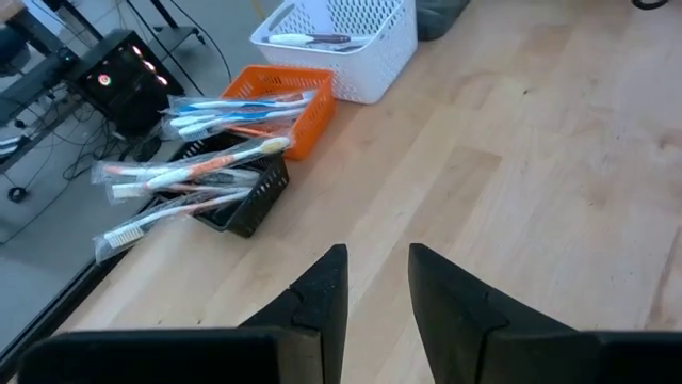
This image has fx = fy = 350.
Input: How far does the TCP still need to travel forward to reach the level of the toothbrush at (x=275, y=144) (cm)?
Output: 25.8 centimetres ahead.
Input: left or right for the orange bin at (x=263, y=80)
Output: My answer: left.
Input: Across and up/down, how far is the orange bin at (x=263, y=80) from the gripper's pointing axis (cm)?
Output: It's 12.7 centimetres left and 4.2 centimetres up.
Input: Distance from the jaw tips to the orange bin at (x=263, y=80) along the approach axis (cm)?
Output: 42.6 centimetres in the pointing direction.
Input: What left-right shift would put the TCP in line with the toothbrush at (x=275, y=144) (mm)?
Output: That's 82 millimetres left.
